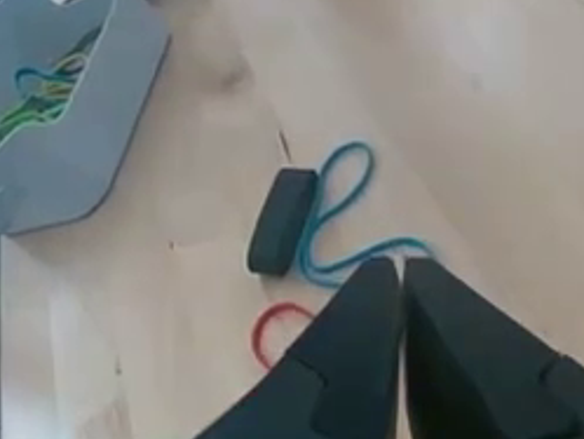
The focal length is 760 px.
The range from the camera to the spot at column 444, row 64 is 39.2 cm.
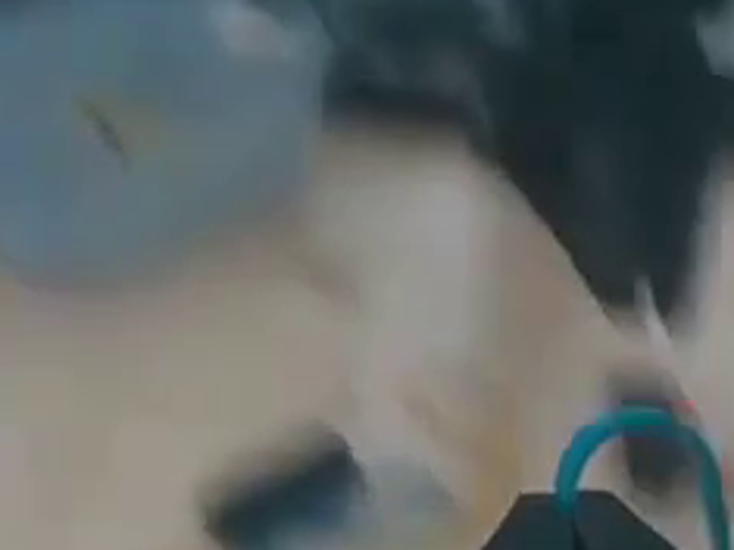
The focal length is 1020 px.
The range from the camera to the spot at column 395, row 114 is 67.1 cm.
